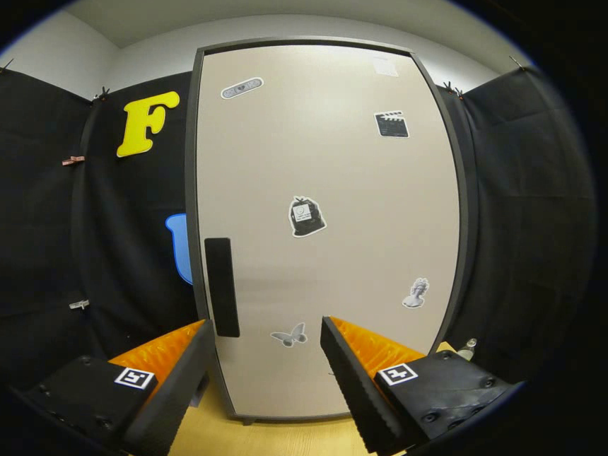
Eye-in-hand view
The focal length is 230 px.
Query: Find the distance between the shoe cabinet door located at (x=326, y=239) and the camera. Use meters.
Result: 0.269 meters
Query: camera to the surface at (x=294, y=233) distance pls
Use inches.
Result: 10.6 inches
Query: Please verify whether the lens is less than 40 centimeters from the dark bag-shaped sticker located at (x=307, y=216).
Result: Yes
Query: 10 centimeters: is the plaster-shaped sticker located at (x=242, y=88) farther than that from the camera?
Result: Yes
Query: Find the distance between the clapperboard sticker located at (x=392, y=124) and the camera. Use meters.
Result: 0.257 meters
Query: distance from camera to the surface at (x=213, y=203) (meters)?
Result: 0.266 meters
